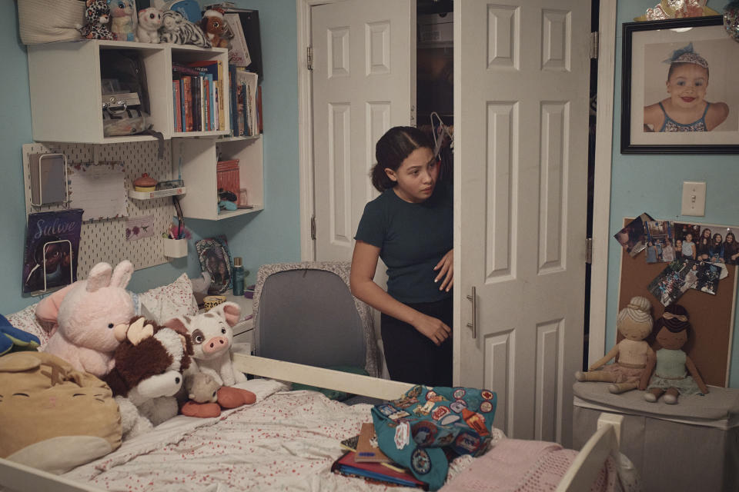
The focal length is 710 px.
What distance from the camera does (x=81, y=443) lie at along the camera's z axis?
180 centimetres

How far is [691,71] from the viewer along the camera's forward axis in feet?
7.92

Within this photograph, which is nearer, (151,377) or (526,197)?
(151,377)

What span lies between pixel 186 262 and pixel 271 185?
54cm

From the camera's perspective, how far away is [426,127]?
108 inches

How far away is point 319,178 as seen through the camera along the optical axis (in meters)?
3.25

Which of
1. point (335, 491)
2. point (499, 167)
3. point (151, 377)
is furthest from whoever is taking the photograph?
point (499, 167)

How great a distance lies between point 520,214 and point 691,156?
0.62m

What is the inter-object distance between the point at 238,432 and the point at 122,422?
1.05ft

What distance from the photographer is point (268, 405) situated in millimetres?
2254

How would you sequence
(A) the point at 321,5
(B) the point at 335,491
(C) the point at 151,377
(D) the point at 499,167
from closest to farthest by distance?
1. (B) the point at 335,491
2. (C) the point at 151,377
3. (D) the point at 499,167
4. (A) the point at 321,5

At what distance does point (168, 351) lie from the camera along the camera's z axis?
2115 mm

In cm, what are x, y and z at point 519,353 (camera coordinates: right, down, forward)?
(55, 40, 262)

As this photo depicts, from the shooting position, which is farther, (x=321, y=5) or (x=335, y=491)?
(x=321, y=5)

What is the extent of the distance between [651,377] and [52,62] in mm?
2350

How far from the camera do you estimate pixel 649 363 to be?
248 centimetres

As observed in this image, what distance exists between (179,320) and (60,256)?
1.98ft

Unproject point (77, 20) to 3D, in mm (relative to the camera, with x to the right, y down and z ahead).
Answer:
(-971, -751, 2355)

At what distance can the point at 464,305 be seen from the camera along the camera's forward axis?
244 centimetres

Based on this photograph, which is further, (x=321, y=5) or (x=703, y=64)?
(x=321, y=5)

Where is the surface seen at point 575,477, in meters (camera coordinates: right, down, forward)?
(0.41, 0.46, 1.41)

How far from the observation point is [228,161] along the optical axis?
3.33 metres

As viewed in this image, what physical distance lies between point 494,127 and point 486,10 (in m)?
0.39
